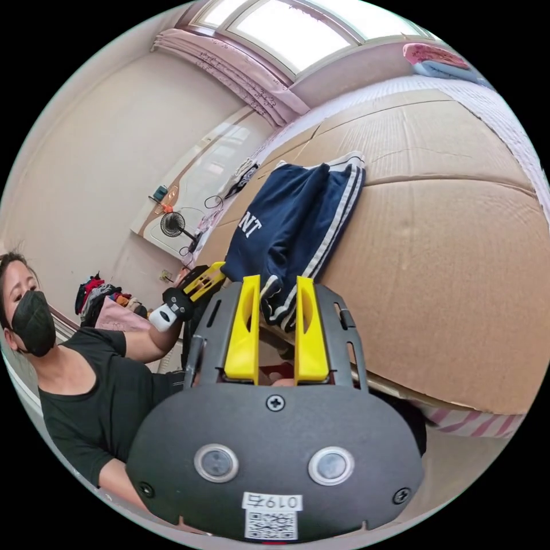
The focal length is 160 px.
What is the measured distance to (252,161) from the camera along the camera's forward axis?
2813mm

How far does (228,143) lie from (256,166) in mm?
2655

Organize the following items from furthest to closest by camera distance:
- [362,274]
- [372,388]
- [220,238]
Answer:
[220,238] → [362,274] → [372,388]

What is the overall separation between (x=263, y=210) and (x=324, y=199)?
438 millimetres

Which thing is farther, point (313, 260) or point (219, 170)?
point (219, 170)

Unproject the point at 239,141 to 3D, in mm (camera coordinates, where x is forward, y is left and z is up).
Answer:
(4208, 1271, 5014)

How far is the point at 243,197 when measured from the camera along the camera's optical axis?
2257mm

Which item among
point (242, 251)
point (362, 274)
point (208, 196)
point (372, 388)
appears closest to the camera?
point (372, 388)

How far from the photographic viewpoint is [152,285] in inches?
164.77

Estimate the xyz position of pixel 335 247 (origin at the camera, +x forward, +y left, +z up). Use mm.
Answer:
(628, -250, 158)

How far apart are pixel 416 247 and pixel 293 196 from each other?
70.2cm

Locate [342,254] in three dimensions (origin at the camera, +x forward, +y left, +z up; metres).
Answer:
(0.600, -0.269, 0.124)

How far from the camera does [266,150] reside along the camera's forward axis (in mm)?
3708

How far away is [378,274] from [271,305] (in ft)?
1.354

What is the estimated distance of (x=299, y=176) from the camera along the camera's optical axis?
0.907 metres

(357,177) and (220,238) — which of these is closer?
(357,177)

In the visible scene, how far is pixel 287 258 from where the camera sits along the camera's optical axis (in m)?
0.693

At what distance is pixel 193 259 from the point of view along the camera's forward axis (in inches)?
116.43

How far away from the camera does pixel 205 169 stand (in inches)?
153.09

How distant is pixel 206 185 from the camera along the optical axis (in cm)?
398.1

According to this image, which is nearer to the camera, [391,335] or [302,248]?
[391,335]

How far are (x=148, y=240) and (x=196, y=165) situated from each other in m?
2.658

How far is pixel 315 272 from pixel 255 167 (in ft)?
11.619
